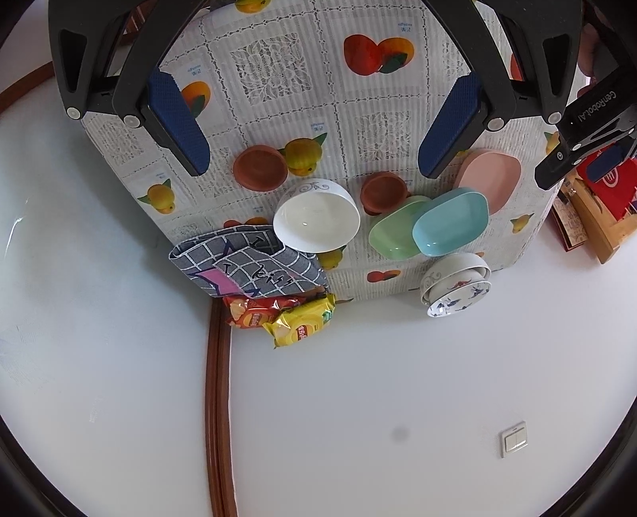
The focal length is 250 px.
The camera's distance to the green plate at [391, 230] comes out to 44.4 cm.
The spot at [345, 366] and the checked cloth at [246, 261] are 39.3 cm apart.
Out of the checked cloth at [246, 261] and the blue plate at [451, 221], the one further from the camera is the checked cloth.
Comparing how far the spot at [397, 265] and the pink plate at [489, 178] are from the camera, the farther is the spot at [397, 265].
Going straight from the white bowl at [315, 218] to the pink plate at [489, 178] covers 31.9 cm.
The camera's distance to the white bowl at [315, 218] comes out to 38.9 cm.
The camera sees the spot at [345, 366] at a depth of 60.0 cm.
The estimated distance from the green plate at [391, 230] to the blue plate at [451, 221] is 11.5 cm.
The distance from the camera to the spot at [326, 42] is 19.9 cm.
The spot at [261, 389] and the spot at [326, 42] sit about 77.4 cm from each other.
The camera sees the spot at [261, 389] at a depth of 60.9 cm.
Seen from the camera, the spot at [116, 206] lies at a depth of 41.3 cm.
